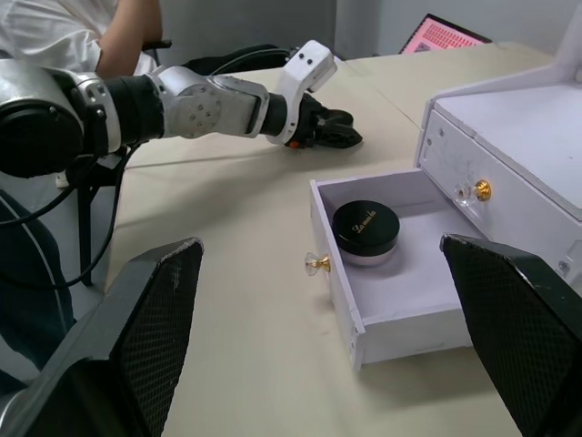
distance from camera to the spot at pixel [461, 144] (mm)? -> Estimated at 257 mm.
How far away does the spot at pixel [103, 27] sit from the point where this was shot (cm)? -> That's 92.0 cm.
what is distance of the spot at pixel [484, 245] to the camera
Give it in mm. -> Maybe 86 mm.
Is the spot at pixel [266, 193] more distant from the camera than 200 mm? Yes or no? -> yes
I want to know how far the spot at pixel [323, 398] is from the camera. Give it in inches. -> Roughly 9.1 in from the viewpoint.
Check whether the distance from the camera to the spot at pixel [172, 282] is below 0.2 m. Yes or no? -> yes
